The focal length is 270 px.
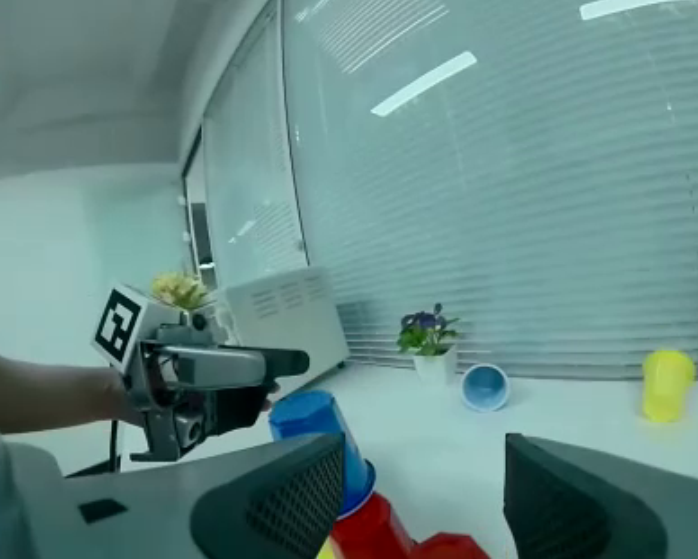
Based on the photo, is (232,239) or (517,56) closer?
(517,56)

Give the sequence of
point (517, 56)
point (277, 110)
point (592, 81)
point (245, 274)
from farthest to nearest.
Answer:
point (245, 274) > point (277, 110) > point (517, 56) > point (592, 81)

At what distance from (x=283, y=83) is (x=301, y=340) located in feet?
2.858

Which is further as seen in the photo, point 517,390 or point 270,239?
point 270,239

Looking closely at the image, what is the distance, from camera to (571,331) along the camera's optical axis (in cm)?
34.0

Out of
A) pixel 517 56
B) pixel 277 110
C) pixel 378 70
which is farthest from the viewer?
pixel 277 110

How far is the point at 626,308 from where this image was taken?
0.880ft

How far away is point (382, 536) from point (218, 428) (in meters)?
0.194

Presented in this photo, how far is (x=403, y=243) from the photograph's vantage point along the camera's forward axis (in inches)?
23.36

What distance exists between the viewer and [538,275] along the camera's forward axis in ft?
1.237

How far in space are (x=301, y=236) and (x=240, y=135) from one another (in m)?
0.755

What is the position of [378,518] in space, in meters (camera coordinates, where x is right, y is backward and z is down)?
(0.010, -0.138, 0.152)

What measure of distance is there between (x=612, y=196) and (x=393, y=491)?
1.621 feet

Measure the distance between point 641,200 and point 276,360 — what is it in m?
0.495

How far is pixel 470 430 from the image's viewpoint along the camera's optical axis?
305 mm

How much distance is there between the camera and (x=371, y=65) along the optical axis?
590mm

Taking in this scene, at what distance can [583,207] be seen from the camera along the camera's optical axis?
0.306 metres

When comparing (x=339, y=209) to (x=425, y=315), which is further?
(x=339, y=209)

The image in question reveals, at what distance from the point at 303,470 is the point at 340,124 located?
0.781 metres

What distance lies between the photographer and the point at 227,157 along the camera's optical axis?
1384 millimetres

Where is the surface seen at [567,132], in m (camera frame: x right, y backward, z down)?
(0.320, -0.306, -0.242)

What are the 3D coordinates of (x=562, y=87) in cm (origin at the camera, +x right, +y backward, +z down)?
(31.2, -29.6, -32.0)

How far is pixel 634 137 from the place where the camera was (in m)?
0.229
